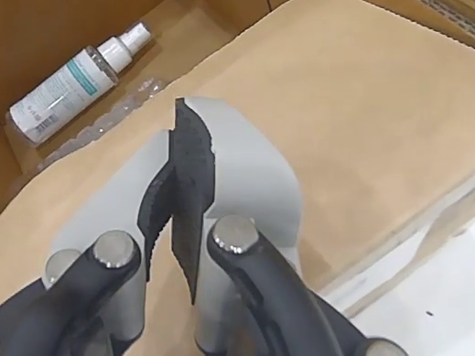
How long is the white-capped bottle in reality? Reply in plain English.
Roughly 133 millimetres at its longest.
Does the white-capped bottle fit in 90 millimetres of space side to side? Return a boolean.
true
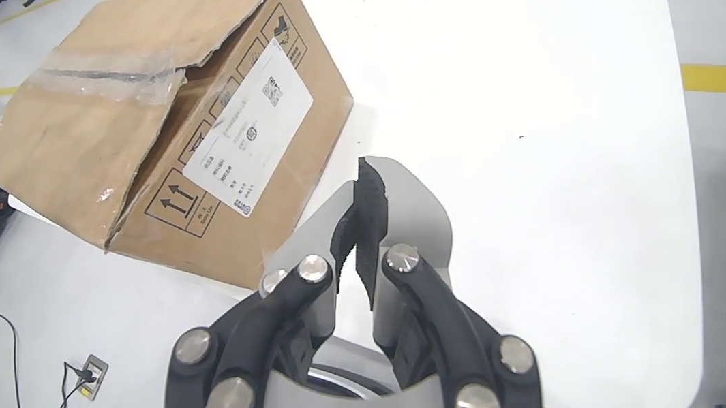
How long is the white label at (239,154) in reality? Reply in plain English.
Roughly 126 millimetres at its longest.
